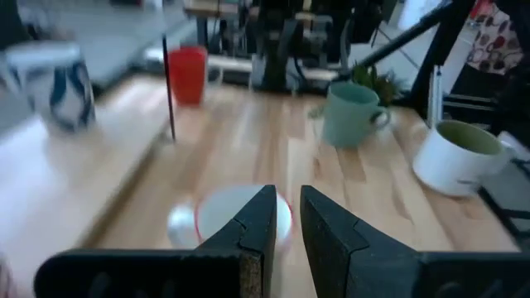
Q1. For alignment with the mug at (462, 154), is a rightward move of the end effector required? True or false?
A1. True

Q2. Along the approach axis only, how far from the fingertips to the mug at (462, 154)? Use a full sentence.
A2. Counting only the direction the gripper points, the mug at (462, 154) is ahead of the jaw tips by 257 millimeters.

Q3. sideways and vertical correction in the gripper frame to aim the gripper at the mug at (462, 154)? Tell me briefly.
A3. You'd move 266 millimeters to the right and 77 millimeters down.

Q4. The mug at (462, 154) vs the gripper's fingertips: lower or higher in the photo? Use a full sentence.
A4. In the photo, the mug at (462, 154) appears higher than the gripper's fingertips.

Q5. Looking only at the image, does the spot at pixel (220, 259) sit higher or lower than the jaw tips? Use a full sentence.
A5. In the image, the spot at pixel (220, 259) appears lower than the jaw tips.

